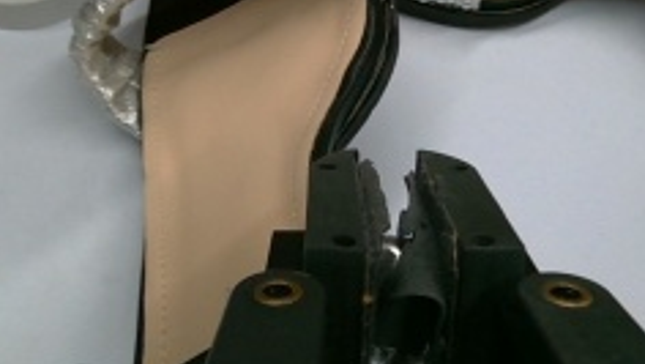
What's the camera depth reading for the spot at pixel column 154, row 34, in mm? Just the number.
199
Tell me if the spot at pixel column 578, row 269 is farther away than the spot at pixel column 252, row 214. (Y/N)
Y.
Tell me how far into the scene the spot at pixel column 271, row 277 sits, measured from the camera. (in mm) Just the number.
77
